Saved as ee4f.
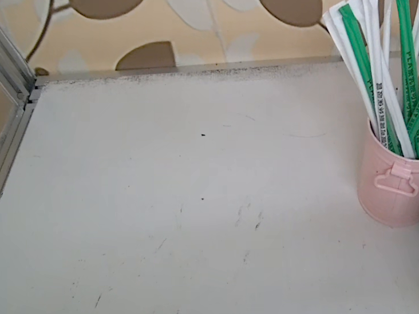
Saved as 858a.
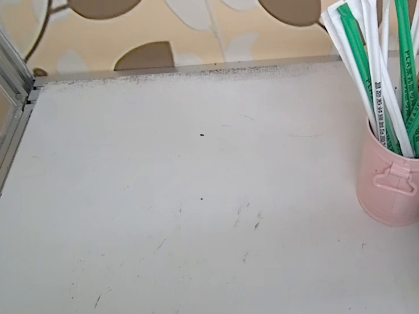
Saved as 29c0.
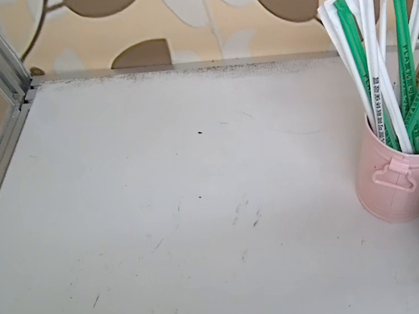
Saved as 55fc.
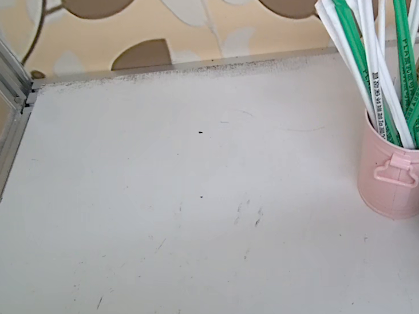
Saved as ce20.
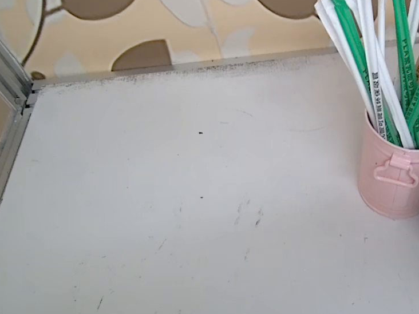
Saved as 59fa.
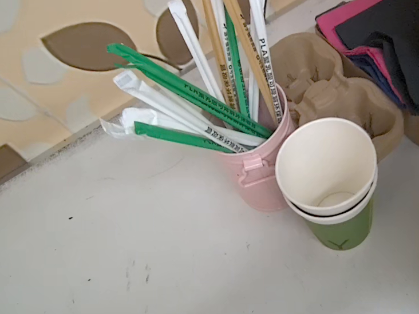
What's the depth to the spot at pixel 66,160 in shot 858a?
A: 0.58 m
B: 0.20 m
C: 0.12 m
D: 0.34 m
A

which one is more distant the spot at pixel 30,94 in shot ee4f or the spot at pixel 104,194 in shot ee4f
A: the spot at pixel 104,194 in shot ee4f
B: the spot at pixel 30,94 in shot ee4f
B

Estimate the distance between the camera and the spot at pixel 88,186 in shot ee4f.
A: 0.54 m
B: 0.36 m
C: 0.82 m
A

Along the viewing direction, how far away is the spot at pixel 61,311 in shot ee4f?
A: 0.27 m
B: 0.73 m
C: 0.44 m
C

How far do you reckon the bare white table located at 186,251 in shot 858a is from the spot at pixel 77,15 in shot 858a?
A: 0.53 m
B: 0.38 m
B

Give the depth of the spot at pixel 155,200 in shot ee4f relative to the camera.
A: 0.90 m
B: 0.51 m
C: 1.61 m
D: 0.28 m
B

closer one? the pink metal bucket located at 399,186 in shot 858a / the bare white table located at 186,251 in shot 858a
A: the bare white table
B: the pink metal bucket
B

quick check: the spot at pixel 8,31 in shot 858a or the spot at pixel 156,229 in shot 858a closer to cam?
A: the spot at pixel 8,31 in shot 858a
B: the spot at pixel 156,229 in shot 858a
B

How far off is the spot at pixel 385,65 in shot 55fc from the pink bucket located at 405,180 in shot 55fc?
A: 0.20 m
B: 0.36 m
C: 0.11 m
C

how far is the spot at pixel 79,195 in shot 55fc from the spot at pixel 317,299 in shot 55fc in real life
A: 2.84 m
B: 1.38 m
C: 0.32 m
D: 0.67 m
C

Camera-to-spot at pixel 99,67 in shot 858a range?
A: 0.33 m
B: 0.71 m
B

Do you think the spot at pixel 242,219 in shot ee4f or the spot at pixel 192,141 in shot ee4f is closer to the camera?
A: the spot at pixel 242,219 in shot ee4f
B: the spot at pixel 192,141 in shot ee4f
A

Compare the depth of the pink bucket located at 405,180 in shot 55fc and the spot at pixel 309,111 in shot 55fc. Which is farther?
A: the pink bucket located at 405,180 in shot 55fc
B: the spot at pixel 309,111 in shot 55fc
B

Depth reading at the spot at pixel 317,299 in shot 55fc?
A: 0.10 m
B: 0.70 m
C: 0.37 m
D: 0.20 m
C

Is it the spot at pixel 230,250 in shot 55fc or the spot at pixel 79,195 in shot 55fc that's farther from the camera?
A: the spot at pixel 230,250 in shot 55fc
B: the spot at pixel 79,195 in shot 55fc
B

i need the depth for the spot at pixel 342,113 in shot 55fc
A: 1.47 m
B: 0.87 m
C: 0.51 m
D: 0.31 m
C

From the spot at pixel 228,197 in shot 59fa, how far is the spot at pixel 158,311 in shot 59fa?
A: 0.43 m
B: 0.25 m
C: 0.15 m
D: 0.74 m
C

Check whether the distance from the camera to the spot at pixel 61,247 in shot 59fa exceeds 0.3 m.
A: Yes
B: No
A

